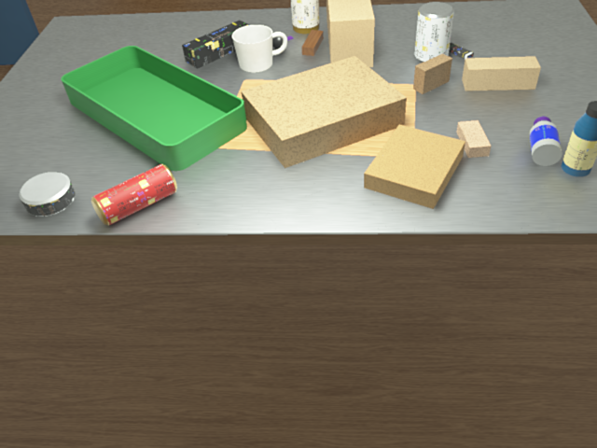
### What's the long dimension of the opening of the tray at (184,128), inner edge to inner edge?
38.6 centimeters

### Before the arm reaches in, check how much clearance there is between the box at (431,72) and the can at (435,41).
5.6 centimeters

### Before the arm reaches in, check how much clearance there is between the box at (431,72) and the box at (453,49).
9.7 centimeters

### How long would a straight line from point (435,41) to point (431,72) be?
11.6 centimeters

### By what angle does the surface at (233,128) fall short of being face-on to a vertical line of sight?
90 degrees

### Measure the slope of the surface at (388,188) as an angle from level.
90 degrees

